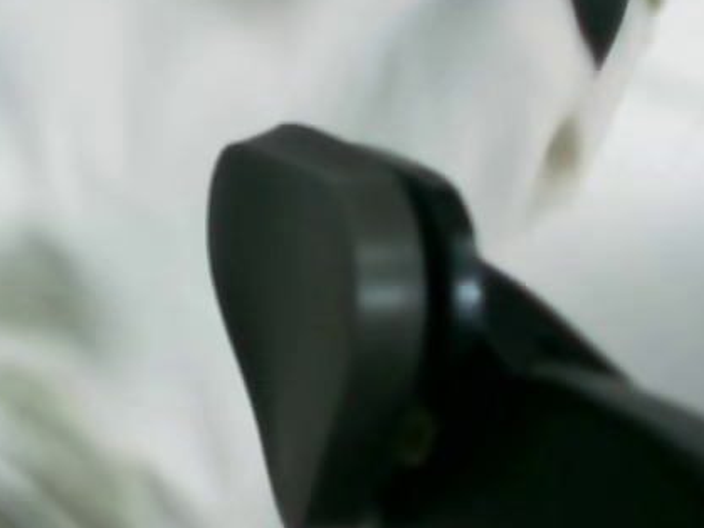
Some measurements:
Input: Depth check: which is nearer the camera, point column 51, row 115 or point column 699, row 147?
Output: point column 51, row 115
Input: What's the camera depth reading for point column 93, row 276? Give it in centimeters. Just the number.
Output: 20.5
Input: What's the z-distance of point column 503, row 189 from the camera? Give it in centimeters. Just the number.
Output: 23.2
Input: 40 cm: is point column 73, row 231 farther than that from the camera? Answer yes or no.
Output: no
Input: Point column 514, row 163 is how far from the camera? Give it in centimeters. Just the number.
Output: 23.3
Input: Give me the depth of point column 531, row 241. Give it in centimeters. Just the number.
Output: 23.4
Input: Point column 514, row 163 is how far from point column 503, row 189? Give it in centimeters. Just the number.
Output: 0.7
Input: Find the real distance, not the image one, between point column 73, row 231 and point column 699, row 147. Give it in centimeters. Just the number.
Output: 14.9
